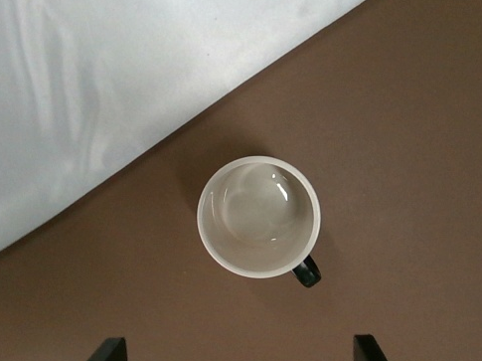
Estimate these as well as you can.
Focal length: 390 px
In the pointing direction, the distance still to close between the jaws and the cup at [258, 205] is 22.0 centimeters.
